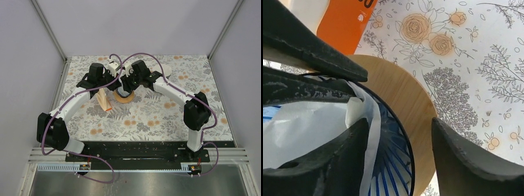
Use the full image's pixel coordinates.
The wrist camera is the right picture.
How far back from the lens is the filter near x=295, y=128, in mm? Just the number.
131
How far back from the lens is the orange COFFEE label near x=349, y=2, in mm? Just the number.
257
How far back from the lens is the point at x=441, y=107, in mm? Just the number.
295
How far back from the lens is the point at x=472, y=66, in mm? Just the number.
287
